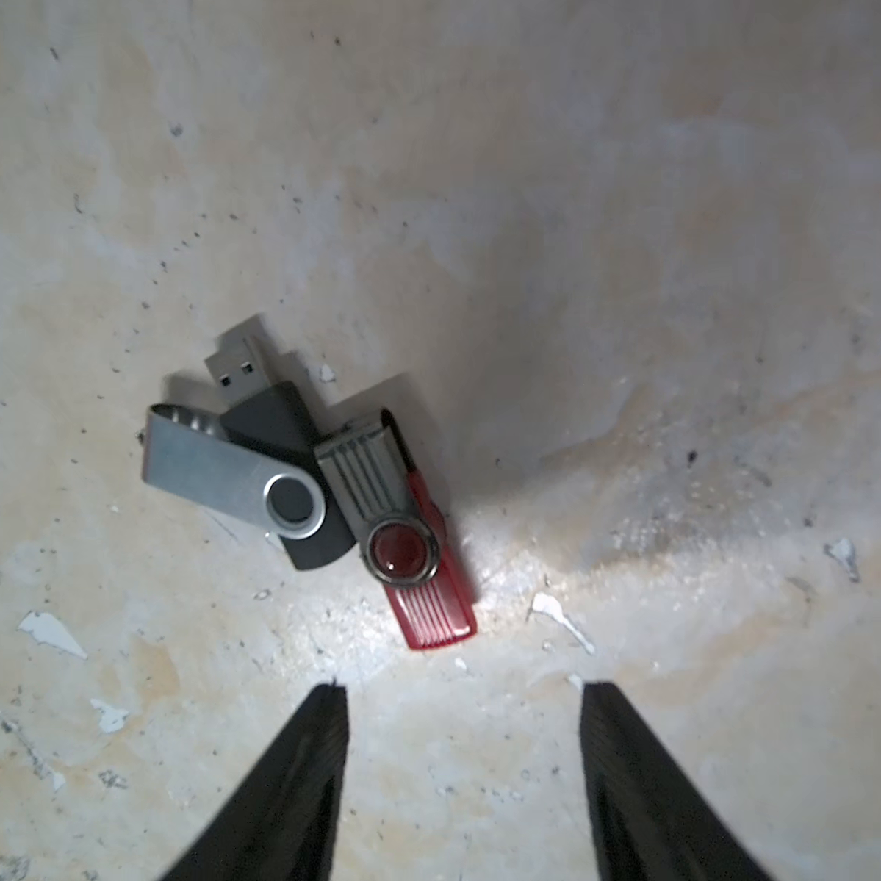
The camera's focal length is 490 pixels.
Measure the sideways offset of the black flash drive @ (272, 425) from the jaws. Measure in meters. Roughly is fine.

It's 0.04 m to the left.

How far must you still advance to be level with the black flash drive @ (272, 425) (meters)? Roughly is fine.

Approximately 0.04 m.

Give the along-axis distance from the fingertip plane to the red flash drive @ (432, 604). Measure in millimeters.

26 mm or so.

